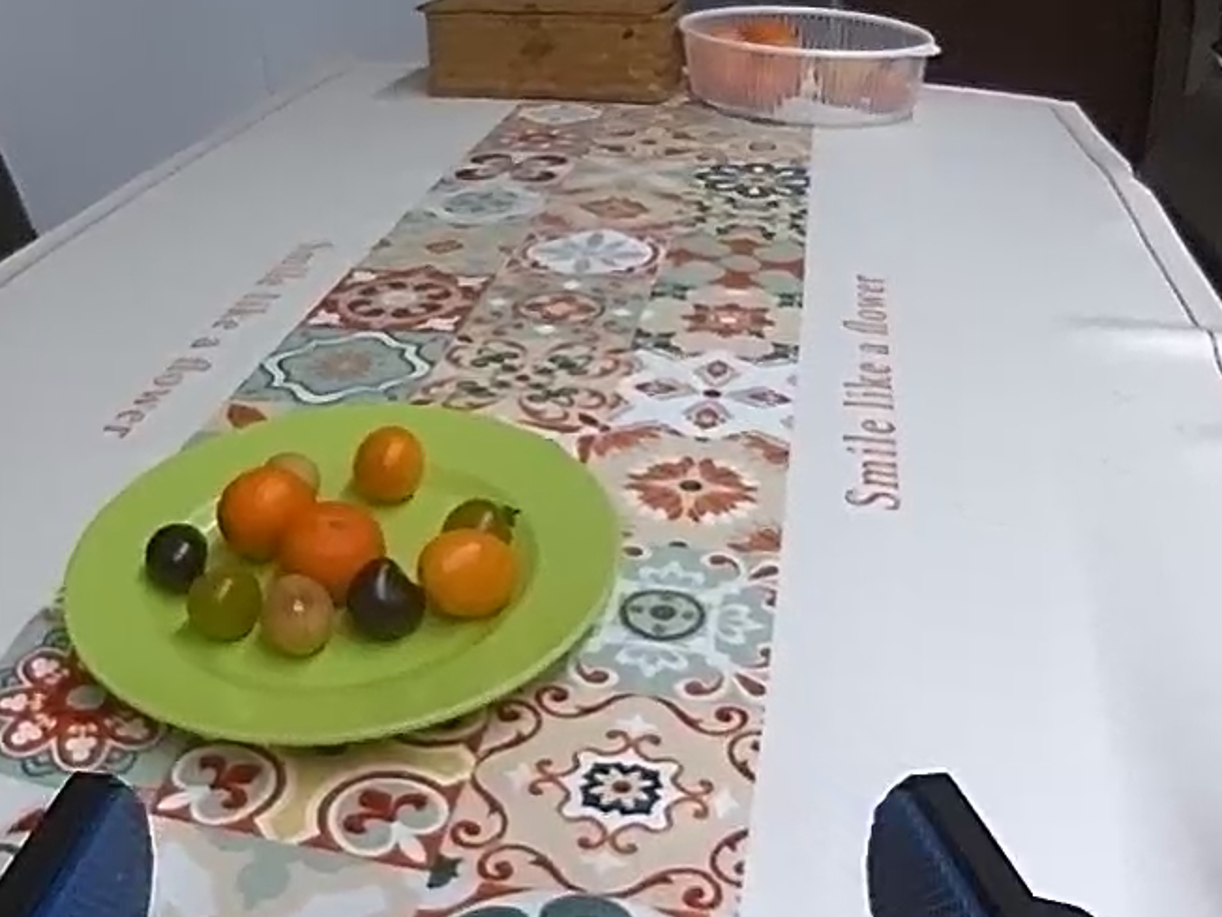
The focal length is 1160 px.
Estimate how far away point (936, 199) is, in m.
0.839
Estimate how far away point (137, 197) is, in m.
0.928
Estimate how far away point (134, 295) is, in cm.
74.0
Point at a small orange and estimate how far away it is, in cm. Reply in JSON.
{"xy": [467, 567], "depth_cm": 41.8}
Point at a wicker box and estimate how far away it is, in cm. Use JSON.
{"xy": [497, 42], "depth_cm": 112.0}
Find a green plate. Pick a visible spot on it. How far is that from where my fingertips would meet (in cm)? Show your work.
Where the fingertips would meet: at (520, 785), depth ≈ 12.9 cm
Green plate: at (237, 694), depth ≈ 39.0 cm
Ahead = object depth - fingertip depth = 39.0 - 12.9 = 26.1 cm
Right of the fingertips ≈ -9.6 cm
Down from the fingertips ≈ 4.3 cm
Straight-line distance = √(ahead² + right² + down²) = √(26.1² + (-9.6)² + 4.3²) = 28.1 cm
